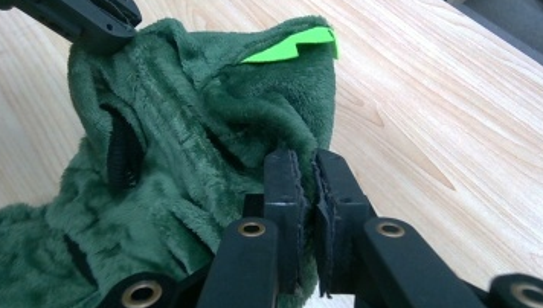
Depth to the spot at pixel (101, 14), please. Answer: about 14.7 cm
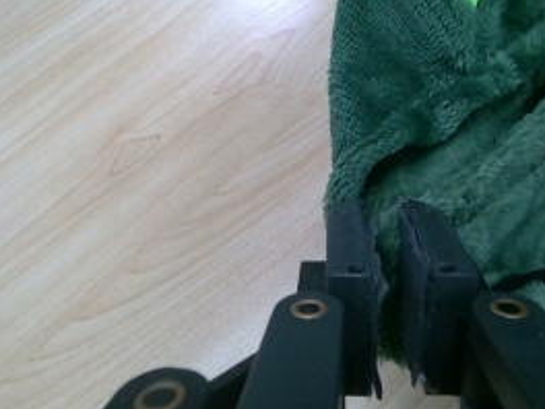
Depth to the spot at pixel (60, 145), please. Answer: about 25.7 cm
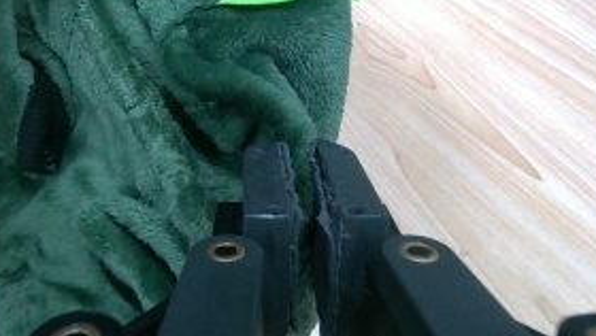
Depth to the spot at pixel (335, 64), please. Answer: about 12.8 cm
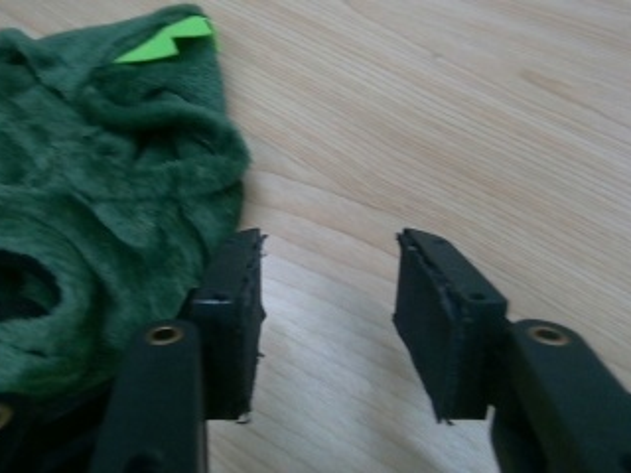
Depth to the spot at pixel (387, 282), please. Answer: about 13.4 cm
